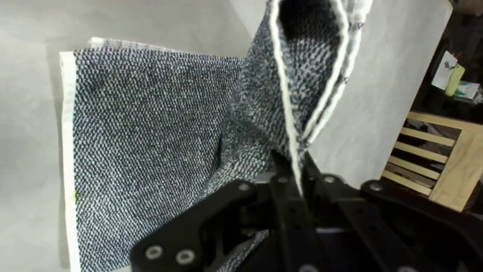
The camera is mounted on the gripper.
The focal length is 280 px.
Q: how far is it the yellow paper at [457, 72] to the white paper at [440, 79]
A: 37.0 centimetres.
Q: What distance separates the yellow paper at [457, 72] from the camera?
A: 233.8 centimetres.
